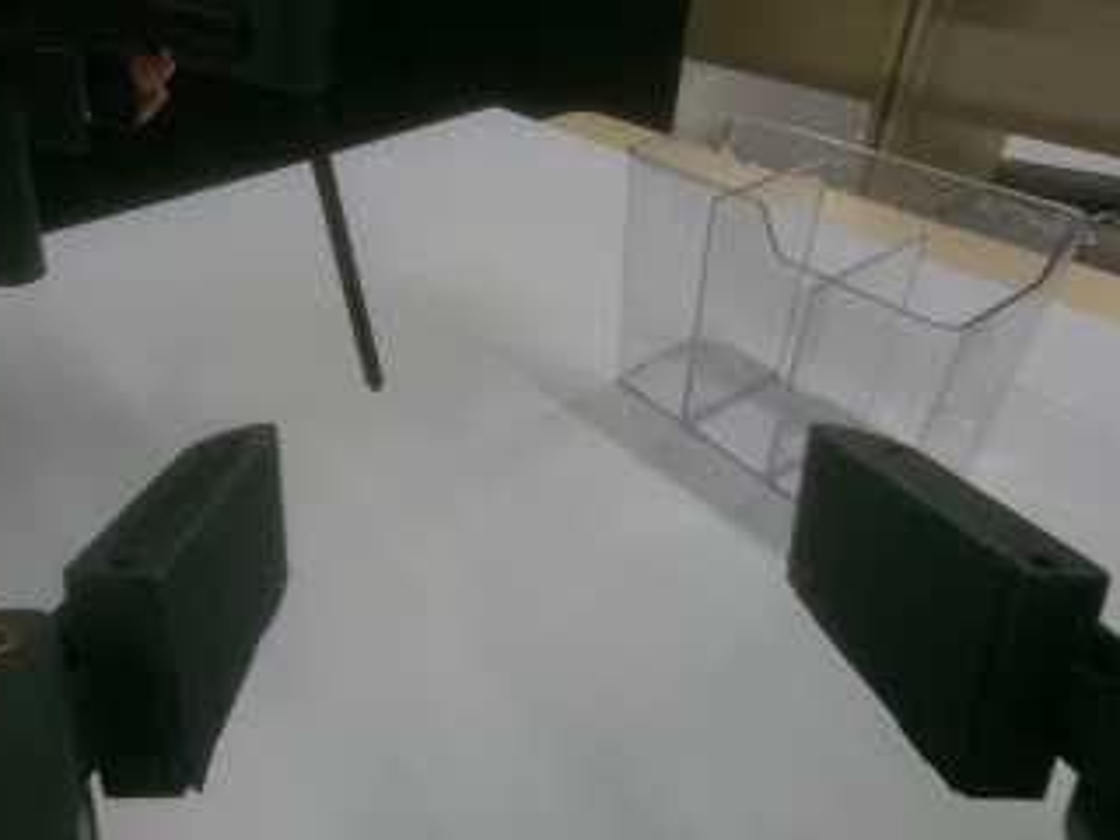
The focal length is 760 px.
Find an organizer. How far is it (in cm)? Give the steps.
Pixel: (792, 337)
Endpoints: (629, 263), (1013, 374)
Apparent span = √((1013 − 629)² + (374 − 263)²) = 400 px
Physical span ≈ 12.9 cm
Depth = focal length × physical span / apparent span = 760 × 12.9 / 400 = 24.5 cm
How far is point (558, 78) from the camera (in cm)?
114.1
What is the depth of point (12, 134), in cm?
23.0
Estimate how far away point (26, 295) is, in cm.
42.9
